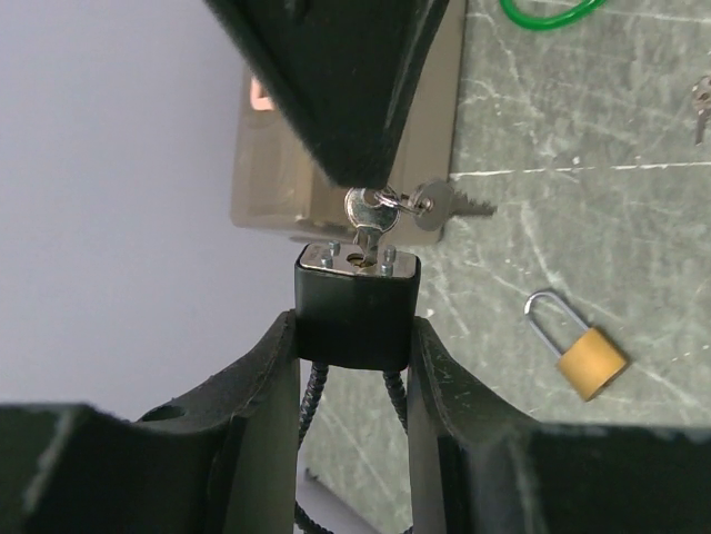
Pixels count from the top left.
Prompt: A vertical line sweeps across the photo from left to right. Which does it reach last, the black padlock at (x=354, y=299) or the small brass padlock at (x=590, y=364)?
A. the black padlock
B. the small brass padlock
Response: B

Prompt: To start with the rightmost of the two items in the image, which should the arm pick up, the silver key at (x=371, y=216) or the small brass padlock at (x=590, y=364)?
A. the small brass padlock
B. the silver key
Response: A

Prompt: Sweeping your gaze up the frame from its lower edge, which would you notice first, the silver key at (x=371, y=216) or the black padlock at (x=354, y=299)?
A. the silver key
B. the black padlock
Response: B

